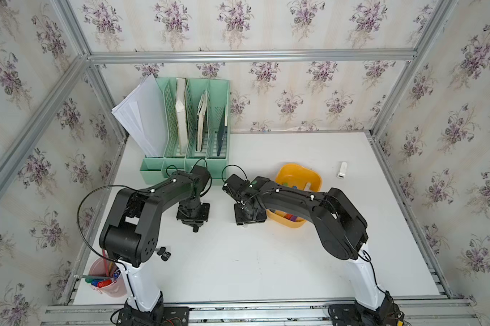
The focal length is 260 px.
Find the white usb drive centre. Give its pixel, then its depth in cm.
(237, 231), 92.4 cm
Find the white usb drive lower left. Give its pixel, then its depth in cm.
(194, 256), 102.6 cm
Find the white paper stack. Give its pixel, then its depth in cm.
(144, 113), 96.5 cm
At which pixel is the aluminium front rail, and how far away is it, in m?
(228, 323), 0.755 m
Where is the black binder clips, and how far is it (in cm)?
(165, 256), 85.8 cm
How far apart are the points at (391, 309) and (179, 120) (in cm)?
90.6
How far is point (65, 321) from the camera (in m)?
0.76
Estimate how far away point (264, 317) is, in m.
0.77
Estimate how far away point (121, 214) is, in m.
0.51
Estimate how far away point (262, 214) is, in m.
0.86
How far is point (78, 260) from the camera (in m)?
0.91
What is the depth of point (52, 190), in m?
0.81
